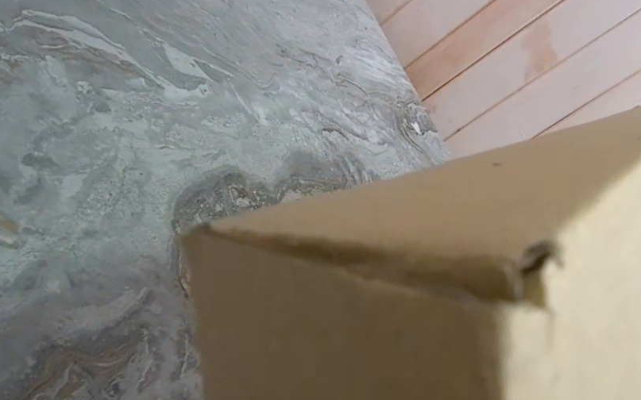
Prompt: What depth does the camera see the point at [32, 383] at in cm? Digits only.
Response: 25.0

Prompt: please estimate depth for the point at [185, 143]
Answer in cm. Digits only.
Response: 37.9

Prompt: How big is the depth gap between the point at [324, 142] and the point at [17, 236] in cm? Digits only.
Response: 23.3

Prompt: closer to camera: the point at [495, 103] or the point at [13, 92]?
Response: point at [13, 92]

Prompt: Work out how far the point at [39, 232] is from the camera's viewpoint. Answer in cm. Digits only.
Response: 28.2

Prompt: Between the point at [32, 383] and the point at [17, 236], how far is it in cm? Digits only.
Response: 6.4

